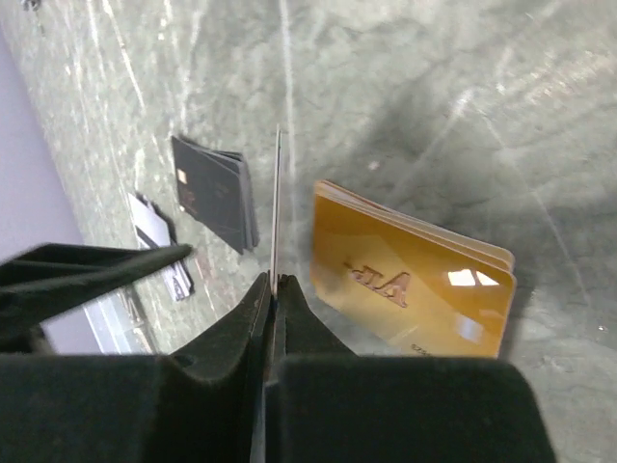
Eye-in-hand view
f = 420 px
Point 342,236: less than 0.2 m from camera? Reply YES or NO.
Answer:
YES.
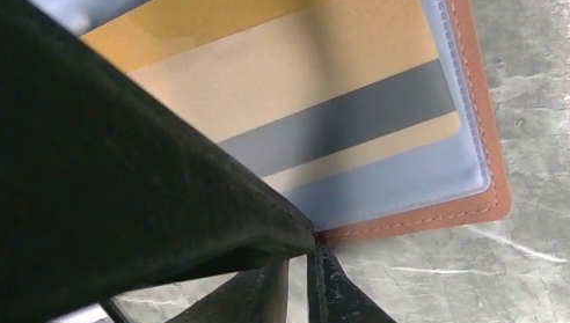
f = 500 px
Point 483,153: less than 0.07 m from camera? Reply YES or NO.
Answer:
NO.
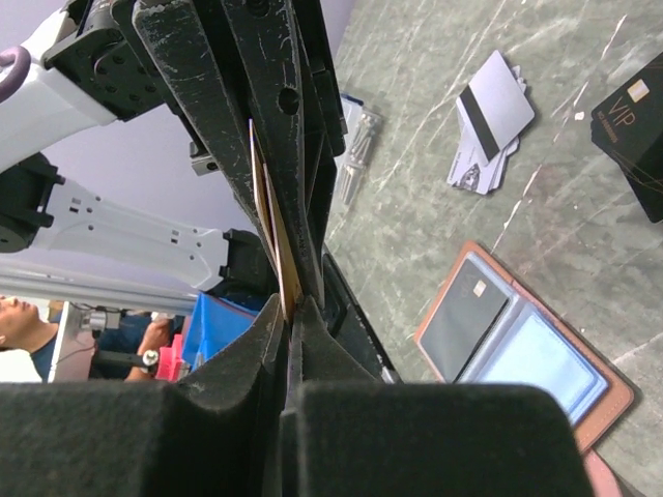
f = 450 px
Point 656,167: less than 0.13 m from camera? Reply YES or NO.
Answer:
NO.
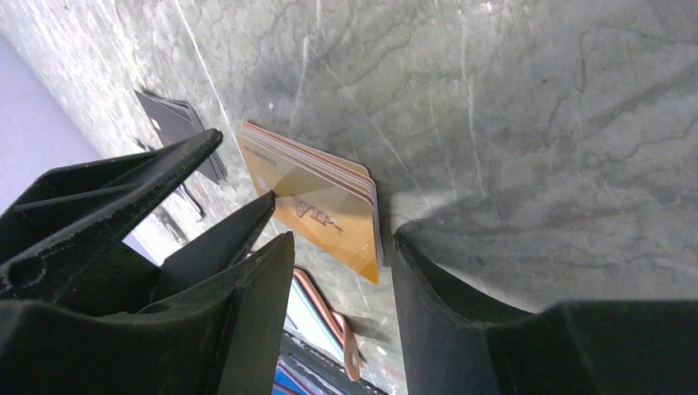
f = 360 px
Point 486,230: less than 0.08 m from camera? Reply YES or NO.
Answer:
NO.
